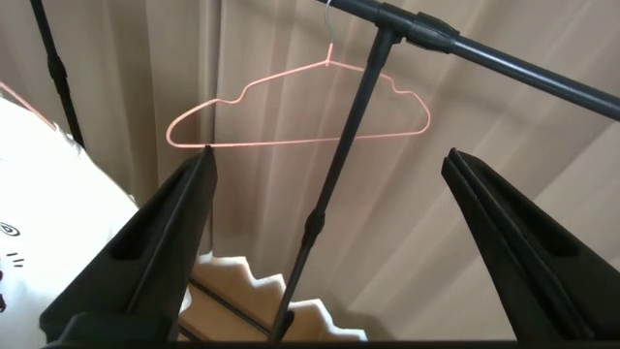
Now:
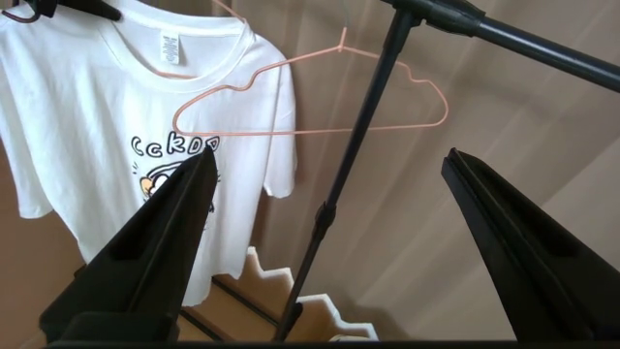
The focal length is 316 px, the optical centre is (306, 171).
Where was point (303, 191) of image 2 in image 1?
[293, 201]
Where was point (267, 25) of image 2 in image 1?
[256, 43]
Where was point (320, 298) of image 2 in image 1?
[312, 303]
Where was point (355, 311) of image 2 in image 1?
[345, 317]
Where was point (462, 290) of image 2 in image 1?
[450, 293]
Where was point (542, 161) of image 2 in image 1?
[521, 167]
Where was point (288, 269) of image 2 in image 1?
[280, 276]
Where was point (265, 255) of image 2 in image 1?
[257, 263]
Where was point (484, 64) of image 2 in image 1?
[463, 76]
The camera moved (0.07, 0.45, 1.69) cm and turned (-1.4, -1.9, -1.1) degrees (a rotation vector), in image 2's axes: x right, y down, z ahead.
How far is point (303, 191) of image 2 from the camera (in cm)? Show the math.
Same point in image 1: (293, 201)
Lens distortion: small
Without the rotation = (293, 201) rotated by (1.4, 1.9, 1.1) degrees = (303, 193)
Parallax in y = 193 - 191 = 2 px, too small to triangulate
Depth by eye ≈ 99.6 cm
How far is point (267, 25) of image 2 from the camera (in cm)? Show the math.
Same point in image 1: (256, 43)
Lens distortion: small
Without the rotation = (256, 43) rotated by (1.4, 1.9, 1.1) degrees = (269, 34)
Parallax in y = 34 - 25 = 9 px, too small to triangulate
Depth by eye ≈ 69.2 cm
